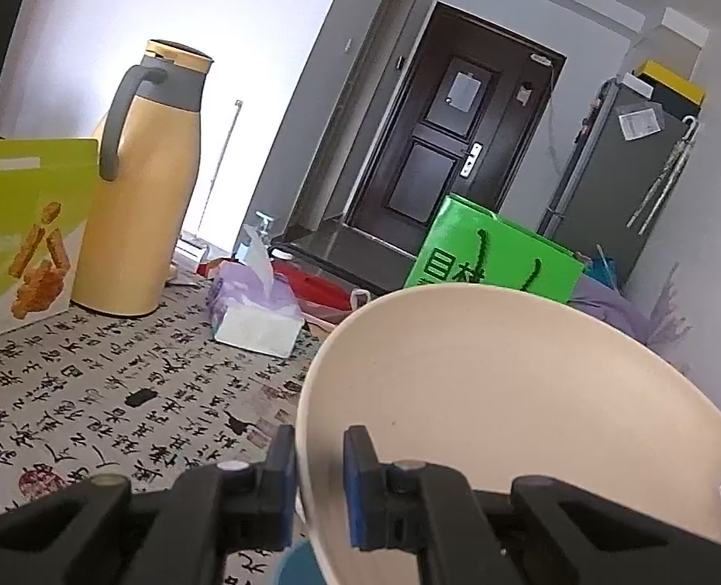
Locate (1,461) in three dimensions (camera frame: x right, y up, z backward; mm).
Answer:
(-278, -133, -375)

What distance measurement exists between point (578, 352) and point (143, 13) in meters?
3.41

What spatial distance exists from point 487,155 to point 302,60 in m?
2.62

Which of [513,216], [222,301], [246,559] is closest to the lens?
[246,559]

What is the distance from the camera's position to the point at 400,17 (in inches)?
164.28

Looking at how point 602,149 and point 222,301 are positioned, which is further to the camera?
point 602,149

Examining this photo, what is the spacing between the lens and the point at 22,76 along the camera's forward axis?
3.19 meters

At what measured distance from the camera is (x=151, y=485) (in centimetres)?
43.9

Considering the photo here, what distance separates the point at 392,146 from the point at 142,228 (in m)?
4.75

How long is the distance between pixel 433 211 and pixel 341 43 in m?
2.31

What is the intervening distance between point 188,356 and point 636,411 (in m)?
0.53

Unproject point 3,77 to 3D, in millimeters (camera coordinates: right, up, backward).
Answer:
(-2426, 1499, -3222)

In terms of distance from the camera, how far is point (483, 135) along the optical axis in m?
4.97

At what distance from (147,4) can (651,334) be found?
3.20 m

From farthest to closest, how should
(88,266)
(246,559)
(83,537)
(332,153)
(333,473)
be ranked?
(332,153) > (88,266) > (246,559) > (333,473) > (83,537)

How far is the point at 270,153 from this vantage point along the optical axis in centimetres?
300.6

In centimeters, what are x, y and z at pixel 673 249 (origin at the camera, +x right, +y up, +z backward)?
(158.9, 21.6, -262.3)

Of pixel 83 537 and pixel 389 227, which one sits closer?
pixel 83 537

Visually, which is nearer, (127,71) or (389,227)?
(127,71)

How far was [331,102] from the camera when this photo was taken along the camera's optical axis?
3.53 metres

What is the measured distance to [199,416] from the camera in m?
0.56

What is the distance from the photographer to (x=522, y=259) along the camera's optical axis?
24.90 inches

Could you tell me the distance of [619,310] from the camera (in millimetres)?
1293
